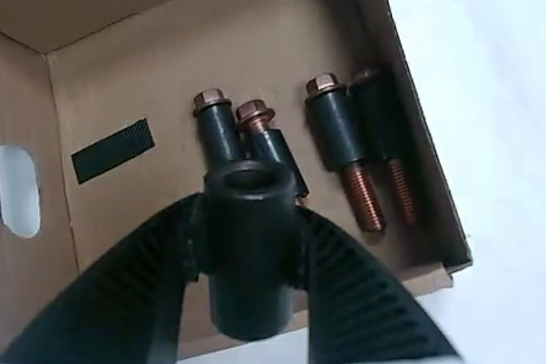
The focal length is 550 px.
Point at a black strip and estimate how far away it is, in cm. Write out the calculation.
Location: (126, 144)
Edges: (105, 138), (119, 164)
Apparent span = √((119 − 105)² + (164 − 138)²) = 30 px
Actual span ≈ 1.6 cm
Depth = focal length × actual span ÷ apparent span = 550 × 1.6 ÷ 30 = 29.3 cm
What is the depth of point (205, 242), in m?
0.126
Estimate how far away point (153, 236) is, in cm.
11.8
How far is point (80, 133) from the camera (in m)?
0.301
